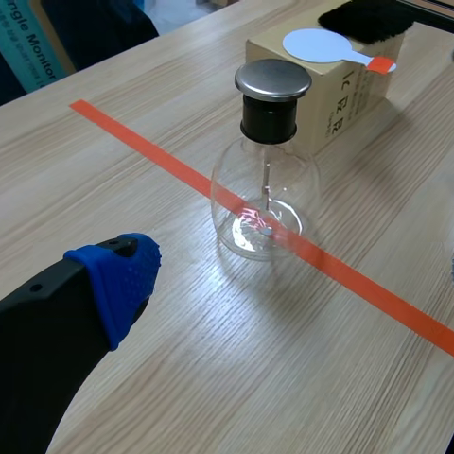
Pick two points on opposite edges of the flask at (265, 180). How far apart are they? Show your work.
True size ≈ 16.0 cm
Opposite edges: (265, 60), (265, 259)
Size in pixels = 259 - 60 = 199 px
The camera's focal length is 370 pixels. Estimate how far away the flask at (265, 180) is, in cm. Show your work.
Distance = focal length × true size / size in pixels = 370 × 16.0 / 199 = 29.7 cm
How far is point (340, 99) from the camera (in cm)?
39.2
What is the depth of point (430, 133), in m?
0.45
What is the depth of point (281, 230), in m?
0.30
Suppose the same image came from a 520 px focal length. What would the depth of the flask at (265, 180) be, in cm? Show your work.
Distance = focal length × true size / size in pixels = 520 × 16.0 / 199 = 41.8 cm
